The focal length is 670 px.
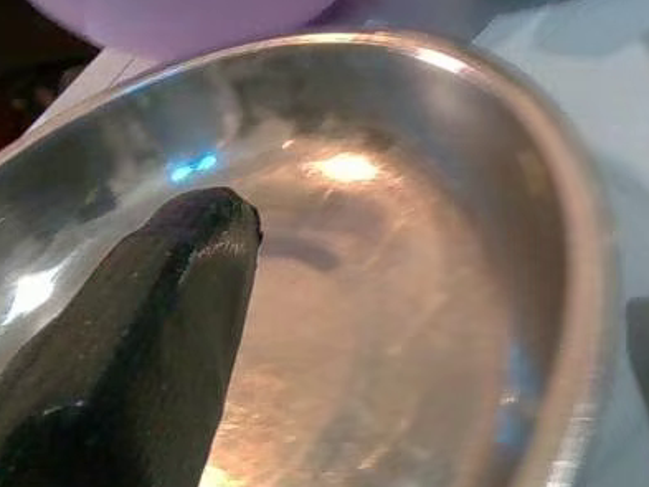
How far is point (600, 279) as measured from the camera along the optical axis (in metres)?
0.081

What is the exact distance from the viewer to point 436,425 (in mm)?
110

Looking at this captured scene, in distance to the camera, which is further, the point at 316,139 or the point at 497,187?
the point at 316,139

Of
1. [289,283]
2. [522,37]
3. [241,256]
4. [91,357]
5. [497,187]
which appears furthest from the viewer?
[522,37]

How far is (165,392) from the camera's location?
7.1cm

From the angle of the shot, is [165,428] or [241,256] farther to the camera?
[241,256]

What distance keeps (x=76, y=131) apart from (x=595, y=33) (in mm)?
135

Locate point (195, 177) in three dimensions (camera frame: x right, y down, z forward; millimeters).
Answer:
(-33, -17, 177)

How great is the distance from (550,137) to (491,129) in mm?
19

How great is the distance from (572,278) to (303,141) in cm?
9.4

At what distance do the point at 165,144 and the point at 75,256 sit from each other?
36mm

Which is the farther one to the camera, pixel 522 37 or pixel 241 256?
pixel 522 37

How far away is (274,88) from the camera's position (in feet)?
0.530

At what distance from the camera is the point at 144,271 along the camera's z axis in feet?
0.244

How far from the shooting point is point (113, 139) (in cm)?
17.8

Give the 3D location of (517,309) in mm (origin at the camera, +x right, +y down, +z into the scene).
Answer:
(33, 11, 113)

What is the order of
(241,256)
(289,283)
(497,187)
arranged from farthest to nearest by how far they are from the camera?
(289,283) → (497,187) → (241,256)

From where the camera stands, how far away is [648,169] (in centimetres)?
12.5

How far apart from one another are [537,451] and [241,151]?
11.8 cm

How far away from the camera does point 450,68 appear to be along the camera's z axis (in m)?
0.127

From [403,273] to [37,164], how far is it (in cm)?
10.4

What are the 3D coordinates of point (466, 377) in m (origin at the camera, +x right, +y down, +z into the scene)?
(0.024, 0.022, 0.113)

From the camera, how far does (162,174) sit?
7.00 inches
